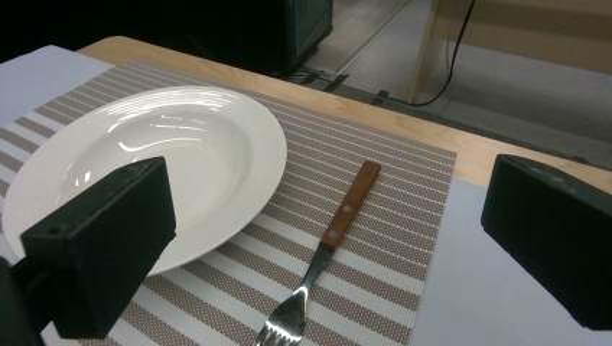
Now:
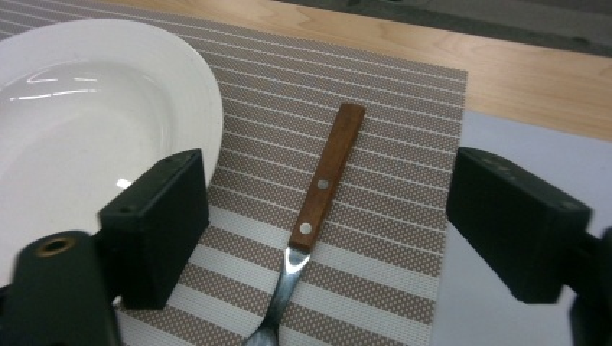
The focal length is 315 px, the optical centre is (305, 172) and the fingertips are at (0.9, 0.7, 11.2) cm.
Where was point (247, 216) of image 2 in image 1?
[290, 225]
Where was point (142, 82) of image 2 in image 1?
[233, 129]
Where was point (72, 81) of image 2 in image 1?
[190, 121]
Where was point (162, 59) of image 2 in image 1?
[249, 116]
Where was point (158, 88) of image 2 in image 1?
[242, 134]
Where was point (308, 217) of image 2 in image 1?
[335, 228]
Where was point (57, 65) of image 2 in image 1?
[183, 109]
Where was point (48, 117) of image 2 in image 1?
[167, 141]
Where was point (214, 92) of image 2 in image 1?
[282, 139]
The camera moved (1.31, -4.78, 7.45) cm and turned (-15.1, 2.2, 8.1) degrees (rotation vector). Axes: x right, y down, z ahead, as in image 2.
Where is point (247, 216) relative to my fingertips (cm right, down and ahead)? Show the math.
Match in image 1: (290, 225)
Lens distortion: small
Without the rotation = (290, 225) rotated by (15.1, -2.2, -8.1) degrees = (280, 144)
Shift in y = 144 - 216 = -72 px
Pixels from centre = 144 - 172 = -28 px
Depth = (focal length * move down - pixels from centre * move ahead) / shift = (315 * (-4.78) - (-28) * 7.45) / (-72) = (-1505.7 - (-208.6)) / (-72) = -1297.1 / (-72) = 18.0 cm
Right of the camera = (x - centre x) * depth / focal length = (247 - 305) * 18.0 / 315 = -3.3 cm
Down from the camera = (y - centre y) * depth / focal length = (216 - 172) * 18.0 / 315 = 2.5 cm
Offset = (right, down, depth) - fingertips = (-3.3, 2.5, 18.0) - (0.9, 0.7, 11.2) = (-4.2, 1.8, 6.8) cm
Would the fingertips close on that exact spot? no
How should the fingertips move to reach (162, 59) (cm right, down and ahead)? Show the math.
Match in image 1: (249, 116)
Lens distortion: small
Without the rotation = (249, 116) rotated by (15.1, -2.2, -8.1) degrees = (217, 34)
Shift in x = 217 - 162 = 55 px
Pixels from centre = 217 - 305 = -88 px
Depth = (focal length * move right - pixels from centre * move ahead) / shift = (315 * 1.31 - (-88) * 7.45) / 55 = (412.65 - (-655.6)) / 55 = 1068.25 / 55 = 19.4 cm
Right of the camera = (x - centre x) * depth / focal length = (162 - 305) * 19.4 / 315 = -8.8 cm
Down from the camera = (y - centre y) * depth / focal length = (59 - 172) * 19.4 / 315 = -7.0 cm
Offset = (right, down, depth) - fingertips = (-8.8, -7.0, 19.4) - (0.9, 0.7, 11.2) = (-9.7, -7.7, 8.2) cm
Would the fingertips close on that exact spot? no
